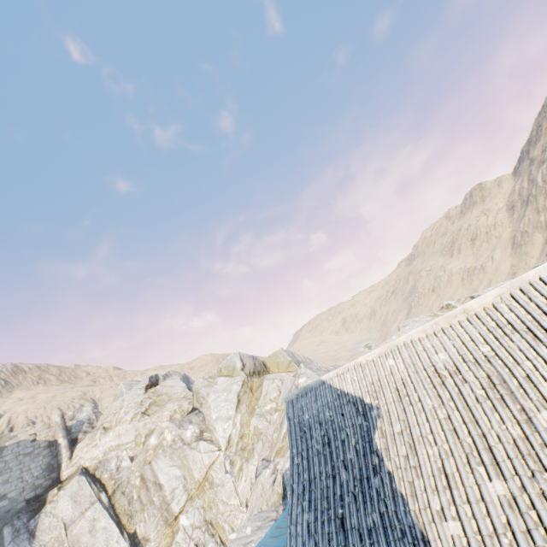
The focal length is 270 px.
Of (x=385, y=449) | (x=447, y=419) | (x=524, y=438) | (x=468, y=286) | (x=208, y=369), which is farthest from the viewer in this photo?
(x=208, y=369)

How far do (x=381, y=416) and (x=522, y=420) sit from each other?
8.40 feet

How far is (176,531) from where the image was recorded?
869 inches

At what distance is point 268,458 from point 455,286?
7387 centimetres

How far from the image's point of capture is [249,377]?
30656 millimetres

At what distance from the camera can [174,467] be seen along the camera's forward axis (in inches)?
982

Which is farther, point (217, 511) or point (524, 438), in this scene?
point (217, 511)

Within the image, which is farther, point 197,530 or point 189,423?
point 189,423

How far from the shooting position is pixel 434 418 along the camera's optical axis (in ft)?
18.1

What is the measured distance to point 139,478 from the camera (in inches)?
1029

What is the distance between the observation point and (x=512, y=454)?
14.5ft

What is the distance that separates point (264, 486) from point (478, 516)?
20146 mm

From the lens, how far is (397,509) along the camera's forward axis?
5051 mm

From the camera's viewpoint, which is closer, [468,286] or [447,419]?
[447,419]

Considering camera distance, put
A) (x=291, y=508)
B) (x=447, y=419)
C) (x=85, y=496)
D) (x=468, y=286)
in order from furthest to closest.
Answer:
1. (x=468, y=286)
2. (x=85, y=496)
3. (x=291, y=508)
4. (x=447, y=419)

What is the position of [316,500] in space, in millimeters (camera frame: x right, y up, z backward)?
(981, -5156, -6215)

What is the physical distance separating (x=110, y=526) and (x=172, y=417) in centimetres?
933

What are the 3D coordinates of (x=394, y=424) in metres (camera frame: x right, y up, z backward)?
(2.65, -3.30, -5.99)

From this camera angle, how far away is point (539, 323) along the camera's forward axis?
200 inches

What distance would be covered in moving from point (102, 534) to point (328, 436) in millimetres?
28293

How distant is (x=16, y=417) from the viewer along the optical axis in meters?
52.3

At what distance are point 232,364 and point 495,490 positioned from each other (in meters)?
30.2

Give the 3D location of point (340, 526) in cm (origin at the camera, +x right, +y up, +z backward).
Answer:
(134, -507, -548)
